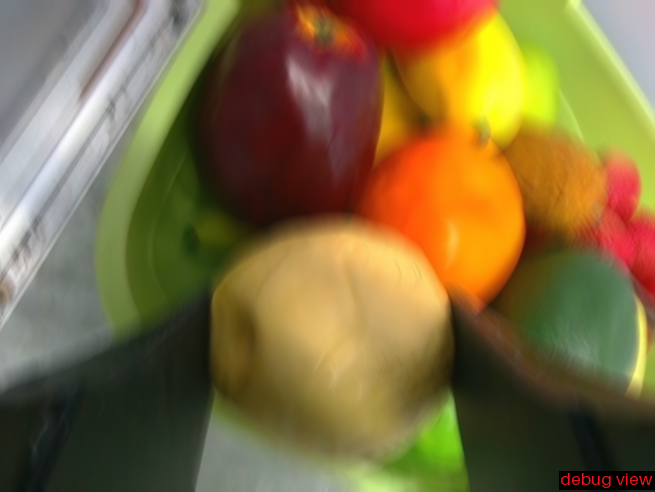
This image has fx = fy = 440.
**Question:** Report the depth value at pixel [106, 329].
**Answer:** approx. 0.211 m

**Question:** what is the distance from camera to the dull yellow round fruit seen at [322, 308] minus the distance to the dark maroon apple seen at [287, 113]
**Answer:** approx. -0.036 m

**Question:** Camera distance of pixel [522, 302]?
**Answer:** approx. 0.180 m

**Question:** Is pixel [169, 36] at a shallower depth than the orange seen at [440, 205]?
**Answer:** nope

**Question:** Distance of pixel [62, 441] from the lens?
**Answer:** approx. 0.065 m

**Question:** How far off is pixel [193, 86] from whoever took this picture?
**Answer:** approx. 0.161 m

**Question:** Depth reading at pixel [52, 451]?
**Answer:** approx. 0.063 m

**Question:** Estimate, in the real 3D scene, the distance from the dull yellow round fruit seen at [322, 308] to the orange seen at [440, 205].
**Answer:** approx. 0.079 m

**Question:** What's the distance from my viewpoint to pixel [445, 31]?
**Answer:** approx. 0.174 m

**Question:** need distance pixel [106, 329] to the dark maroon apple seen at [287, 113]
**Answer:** approx. 0.138 m

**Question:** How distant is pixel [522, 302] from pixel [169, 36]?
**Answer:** approx. 0.218 m

